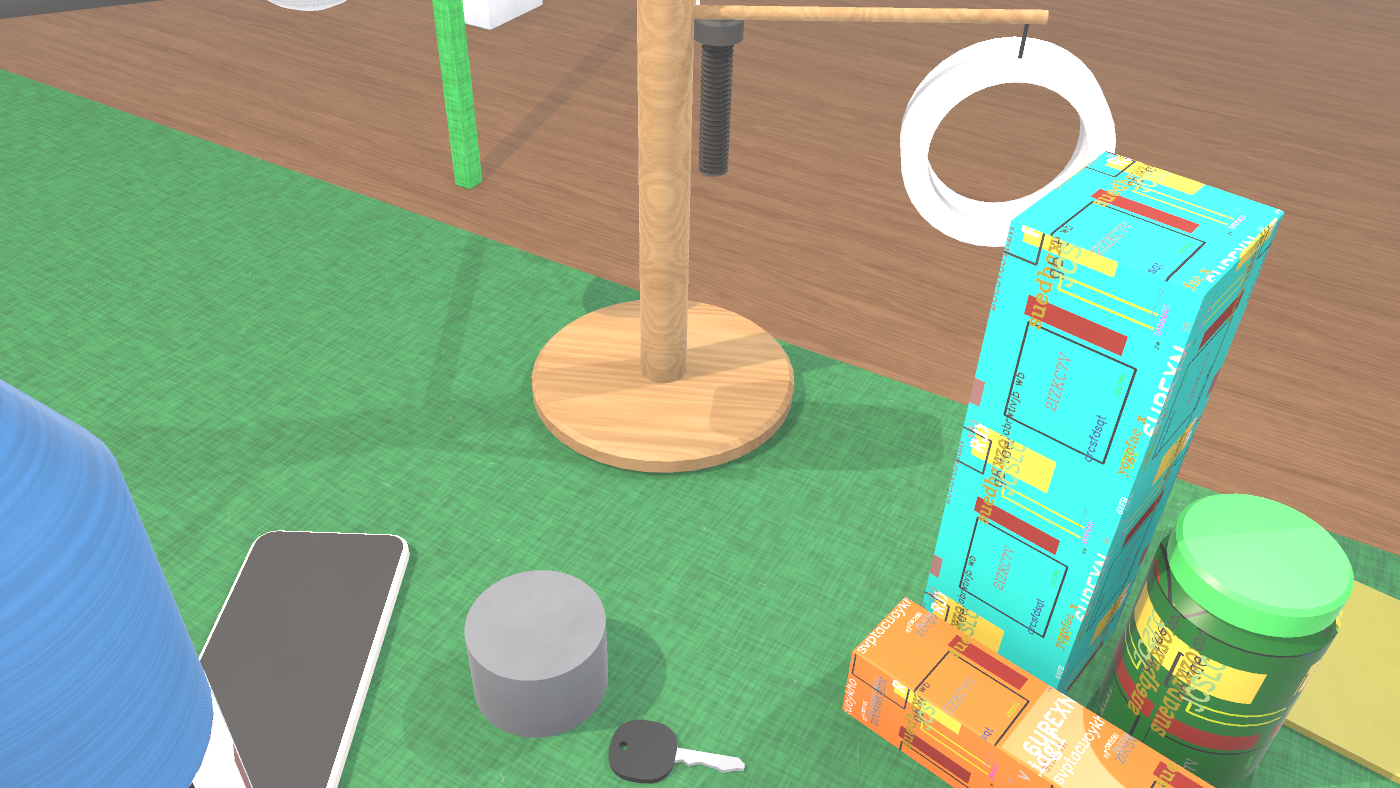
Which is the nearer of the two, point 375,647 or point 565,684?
point 565,684

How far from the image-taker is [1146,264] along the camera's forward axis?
34.6cm

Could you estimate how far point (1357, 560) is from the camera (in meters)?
0.553

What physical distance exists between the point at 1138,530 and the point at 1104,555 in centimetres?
4.1

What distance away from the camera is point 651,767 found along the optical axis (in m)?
0.448

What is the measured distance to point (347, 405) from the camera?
62.8 cm

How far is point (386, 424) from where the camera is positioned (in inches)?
24.24

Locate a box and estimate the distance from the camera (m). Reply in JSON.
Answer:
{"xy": [1088, 404], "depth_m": 0.381}

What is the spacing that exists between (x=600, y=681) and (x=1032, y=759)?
0.177m

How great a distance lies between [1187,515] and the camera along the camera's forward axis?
0.417 metres

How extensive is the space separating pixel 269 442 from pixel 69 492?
39.1cm

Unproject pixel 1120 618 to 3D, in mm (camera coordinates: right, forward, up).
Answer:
(199, 520, -106)

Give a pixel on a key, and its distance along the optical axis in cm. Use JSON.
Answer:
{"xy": [657, 753], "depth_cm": 45.4}

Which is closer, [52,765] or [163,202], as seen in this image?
[52,765]

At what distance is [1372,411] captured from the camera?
169.4 centimetres

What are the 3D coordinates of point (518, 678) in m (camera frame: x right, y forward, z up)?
(-0.072, 0.438, -0.114)

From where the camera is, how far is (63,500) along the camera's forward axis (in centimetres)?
22.3

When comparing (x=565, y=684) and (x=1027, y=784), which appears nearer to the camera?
(x=1027, y=784)

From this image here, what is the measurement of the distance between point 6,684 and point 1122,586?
16.18 inches
